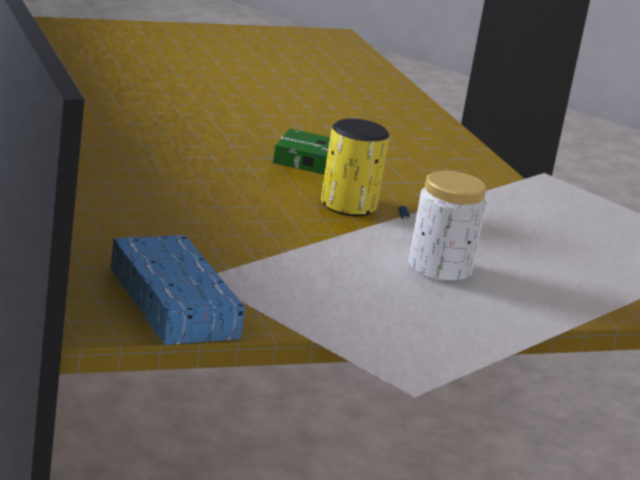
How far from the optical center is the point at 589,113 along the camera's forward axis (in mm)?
5128

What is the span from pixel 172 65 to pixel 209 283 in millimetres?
874

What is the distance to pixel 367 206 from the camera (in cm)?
206.7

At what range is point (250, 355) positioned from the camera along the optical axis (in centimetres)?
171.1

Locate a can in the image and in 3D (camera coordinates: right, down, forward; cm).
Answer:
(354, 167), at (4.4, -9.2, 203.8)

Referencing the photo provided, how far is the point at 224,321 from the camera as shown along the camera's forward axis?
1690 millimetres

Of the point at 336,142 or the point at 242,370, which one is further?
the point at 242,370

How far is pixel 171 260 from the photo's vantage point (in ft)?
5.811

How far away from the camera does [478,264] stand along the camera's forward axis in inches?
78.11

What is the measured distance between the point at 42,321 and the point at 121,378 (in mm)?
1532

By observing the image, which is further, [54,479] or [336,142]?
[54,479]

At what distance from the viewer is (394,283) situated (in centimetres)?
189.6

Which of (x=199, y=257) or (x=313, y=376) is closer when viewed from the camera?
(x=199, y=257)

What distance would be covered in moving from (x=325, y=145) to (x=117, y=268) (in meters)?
0.508

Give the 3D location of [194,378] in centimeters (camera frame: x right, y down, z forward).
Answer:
(-24.7, 27.3, 316.5)

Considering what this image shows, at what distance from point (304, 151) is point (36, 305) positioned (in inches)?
25.25

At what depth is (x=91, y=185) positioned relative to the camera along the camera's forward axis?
80.21 inches

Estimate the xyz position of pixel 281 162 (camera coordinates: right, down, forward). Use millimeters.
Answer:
(-53, -106, 2199)
